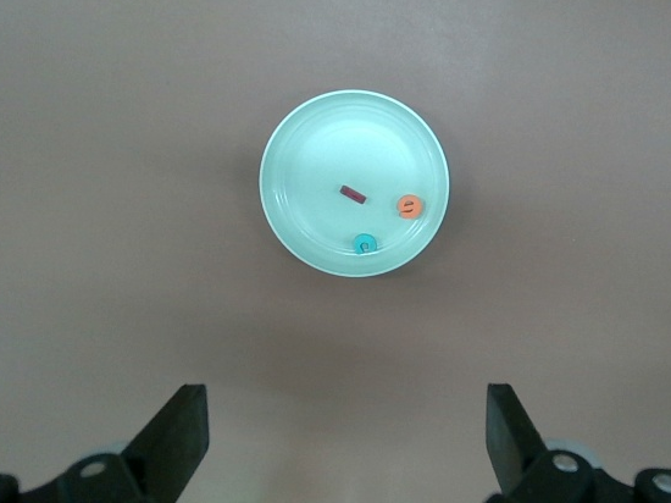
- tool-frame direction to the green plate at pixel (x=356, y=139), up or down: Up.
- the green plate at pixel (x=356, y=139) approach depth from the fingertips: 347 mm.
